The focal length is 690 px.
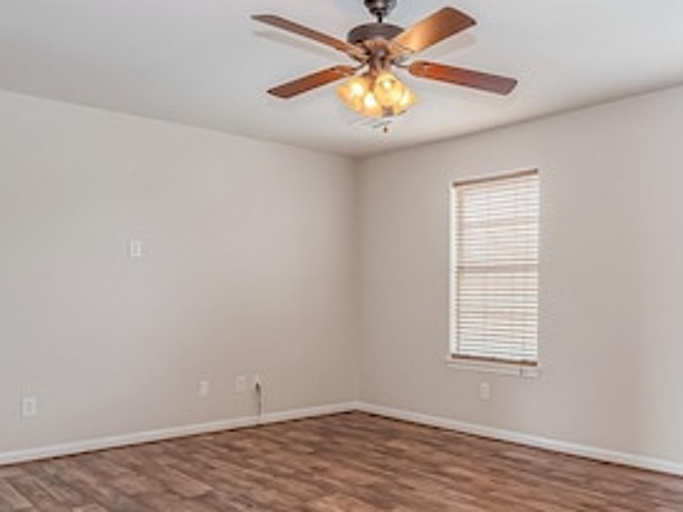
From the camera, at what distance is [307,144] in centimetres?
644

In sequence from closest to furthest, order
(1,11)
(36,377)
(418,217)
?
(1,11) < (36,377) < (418,217)

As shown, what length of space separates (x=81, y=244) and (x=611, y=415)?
4053 mm

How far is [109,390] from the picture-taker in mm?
5448

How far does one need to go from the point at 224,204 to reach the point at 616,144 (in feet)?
10.8

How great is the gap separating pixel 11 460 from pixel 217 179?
261 cm

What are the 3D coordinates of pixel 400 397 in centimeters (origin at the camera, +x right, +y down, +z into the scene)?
(58, 133, 643)

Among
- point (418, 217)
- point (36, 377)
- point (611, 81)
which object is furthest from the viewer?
point (418, 217)

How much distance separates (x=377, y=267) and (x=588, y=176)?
2461mm

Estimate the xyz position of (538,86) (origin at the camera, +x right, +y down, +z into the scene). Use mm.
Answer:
(1314, -1116, 4428)

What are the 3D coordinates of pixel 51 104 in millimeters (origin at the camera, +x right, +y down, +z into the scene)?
(-2065, -1099, 5257)

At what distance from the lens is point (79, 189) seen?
537 centimetres

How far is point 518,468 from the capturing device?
4577 millimetres

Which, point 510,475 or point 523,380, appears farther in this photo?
point 523,380

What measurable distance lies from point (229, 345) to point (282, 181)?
5.13 feet

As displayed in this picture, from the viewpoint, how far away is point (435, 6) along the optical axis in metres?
3.21

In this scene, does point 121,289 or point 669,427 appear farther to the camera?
point 121,289

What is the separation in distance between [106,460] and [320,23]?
3.39 meters

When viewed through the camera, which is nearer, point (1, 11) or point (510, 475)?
point (1, 11)

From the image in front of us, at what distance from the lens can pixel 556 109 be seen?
4.97 meters

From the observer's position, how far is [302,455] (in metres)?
5.06

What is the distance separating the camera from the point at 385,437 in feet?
18.3

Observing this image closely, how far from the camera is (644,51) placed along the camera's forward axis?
3.73 m
